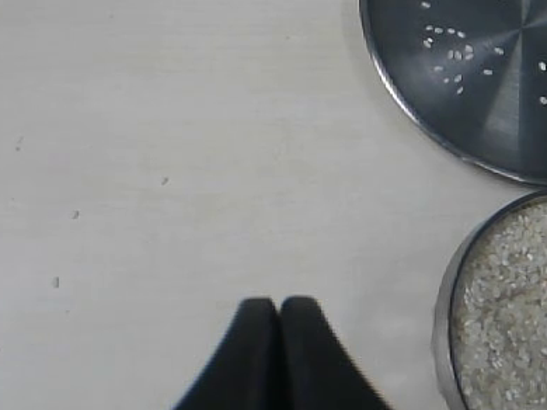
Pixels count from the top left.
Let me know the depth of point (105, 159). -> Point (105, 159) sits about 34.8 cm away.
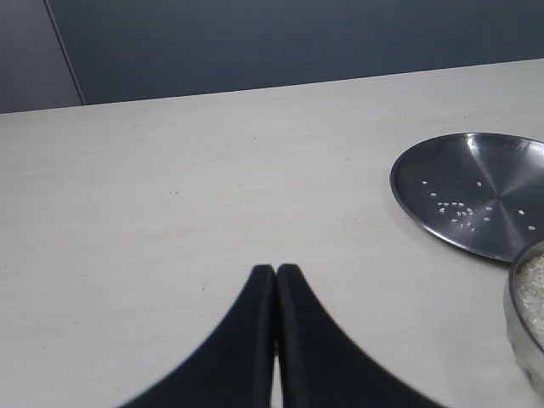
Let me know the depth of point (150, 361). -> Point (150, 361) sits about 29.3 cm away.
